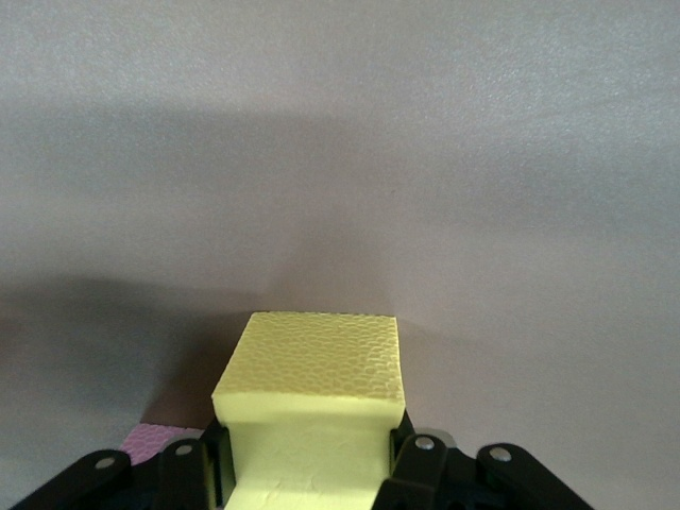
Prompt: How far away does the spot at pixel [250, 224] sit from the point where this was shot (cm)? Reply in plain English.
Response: Approximately 16.4 cm.

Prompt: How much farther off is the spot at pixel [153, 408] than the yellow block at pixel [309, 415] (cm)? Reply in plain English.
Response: 7.6 cm more distance.

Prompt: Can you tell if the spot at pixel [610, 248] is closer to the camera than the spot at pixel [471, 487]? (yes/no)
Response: no

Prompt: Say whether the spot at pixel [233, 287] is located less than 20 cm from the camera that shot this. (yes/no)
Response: yes

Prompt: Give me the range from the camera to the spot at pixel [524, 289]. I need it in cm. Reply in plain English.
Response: About 16.6 cm.

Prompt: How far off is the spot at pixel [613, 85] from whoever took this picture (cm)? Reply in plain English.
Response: Somewhere near 14.1 cm.

